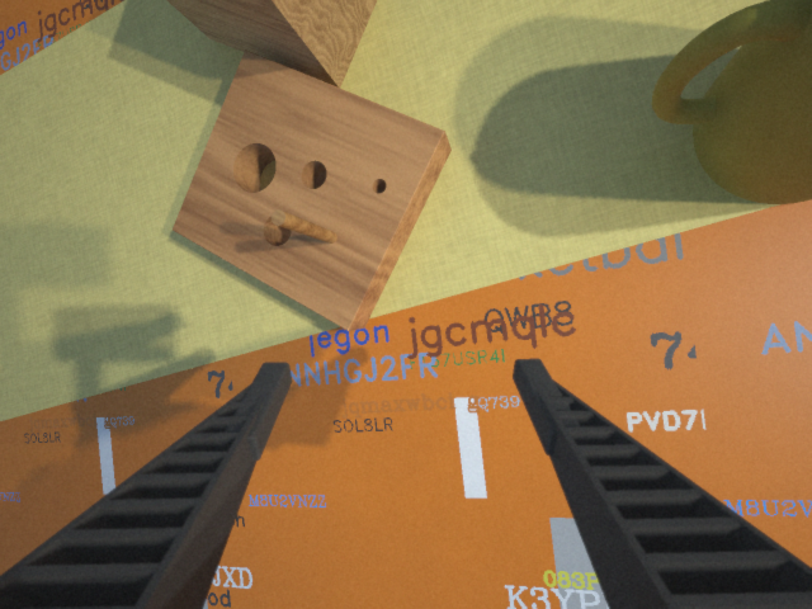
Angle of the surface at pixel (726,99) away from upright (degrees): 4 degrees
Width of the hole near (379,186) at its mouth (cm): 0.8 centimeters
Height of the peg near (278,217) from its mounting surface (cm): 5.0 centimeters
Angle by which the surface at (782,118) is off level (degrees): 87 degrees
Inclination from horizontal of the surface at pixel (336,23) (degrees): 90 degrees
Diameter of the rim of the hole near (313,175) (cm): 1.6 centimeters
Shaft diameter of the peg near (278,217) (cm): 0.7 centimeters
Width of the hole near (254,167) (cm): 2.8 centimeters
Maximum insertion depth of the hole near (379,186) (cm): 1.1 centimeters
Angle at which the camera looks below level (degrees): 75 degrees
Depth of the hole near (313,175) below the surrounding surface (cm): 1.6 centimeters
